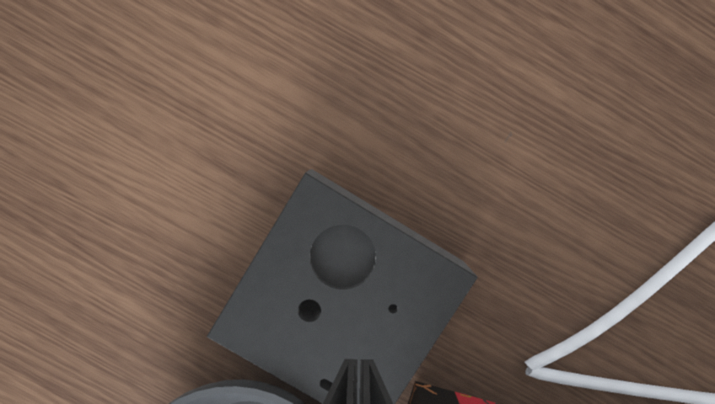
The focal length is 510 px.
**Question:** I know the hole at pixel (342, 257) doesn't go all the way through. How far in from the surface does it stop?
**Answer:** 0.003 m

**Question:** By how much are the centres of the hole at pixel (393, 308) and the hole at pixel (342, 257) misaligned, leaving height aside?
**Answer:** 0.031 m

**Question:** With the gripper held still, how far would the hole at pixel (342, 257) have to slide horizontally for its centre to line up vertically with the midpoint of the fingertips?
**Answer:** 0.035 m

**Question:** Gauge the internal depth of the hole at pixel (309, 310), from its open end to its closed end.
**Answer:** 0.013 m

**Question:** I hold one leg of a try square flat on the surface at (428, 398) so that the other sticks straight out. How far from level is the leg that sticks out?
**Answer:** 0 deg

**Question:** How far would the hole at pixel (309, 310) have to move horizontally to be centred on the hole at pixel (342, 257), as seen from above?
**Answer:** 0.027 m

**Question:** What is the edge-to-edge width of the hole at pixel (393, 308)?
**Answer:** 0.004 m

